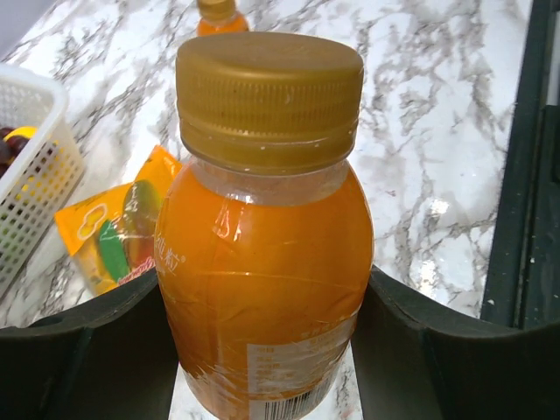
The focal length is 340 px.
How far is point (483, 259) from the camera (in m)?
0.340
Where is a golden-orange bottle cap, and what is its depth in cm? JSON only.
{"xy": [269, 100], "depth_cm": 5.8}
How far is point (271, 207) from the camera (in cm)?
7.2
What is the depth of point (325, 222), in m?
0.076
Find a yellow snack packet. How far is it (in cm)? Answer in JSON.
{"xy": [106, 231], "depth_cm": 29.1}
